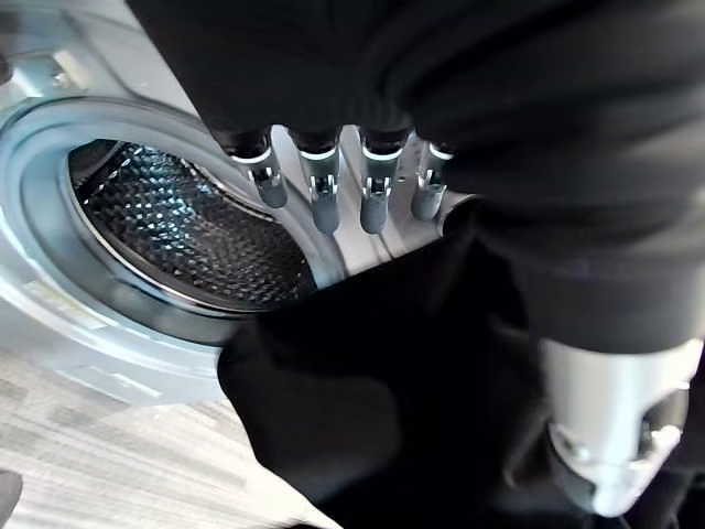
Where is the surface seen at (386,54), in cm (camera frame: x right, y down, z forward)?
(0.5, -4.1, 6.2)

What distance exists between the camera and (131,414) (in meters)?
0.673

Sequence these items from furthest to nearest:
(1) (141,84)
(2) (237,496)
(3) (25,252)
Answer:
(2) (237,496), (3) (25,252), (1) (141,84)

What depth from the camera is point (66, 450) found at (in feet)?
1.858

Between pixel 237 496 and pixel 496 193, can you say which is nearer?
pixel 496 193

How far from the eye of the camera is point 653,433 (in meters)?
0.074

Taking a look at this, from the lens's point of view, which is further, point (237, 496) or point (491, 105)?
point (237, 496)

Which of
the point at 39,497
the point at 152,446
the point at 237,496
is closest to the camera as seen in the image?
the point at 39,497

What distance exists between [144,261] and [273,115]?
0.451m

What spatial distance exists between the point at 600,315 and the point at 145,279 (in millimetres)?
517

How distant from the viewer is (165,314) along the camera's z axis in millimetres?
482

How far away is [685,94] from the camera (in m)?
0.045

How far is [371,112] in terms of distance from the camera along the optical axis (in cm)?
8.2

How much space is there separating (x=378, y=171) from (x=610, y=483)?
4.99 inches

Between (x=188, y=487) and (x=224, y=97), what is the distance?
91.3 cm

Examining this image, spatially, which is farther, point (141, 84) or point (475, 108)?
point (141, 84)

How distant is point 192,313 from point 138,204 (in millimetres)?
161

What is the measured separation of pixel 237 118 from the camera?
8.8 centimetres

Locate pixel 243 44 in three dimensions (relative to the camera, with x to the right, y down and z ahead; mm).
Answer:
(-22, -46, 65)

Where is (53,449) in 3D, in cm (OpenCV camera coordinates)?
(-49.2, 26.3, 55.0)

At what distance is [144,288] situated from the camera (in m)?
0.465

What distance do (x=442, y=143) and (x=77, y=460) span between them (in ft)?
2.545

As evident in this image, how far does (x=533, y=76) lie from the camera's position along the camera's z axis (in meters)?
0.050
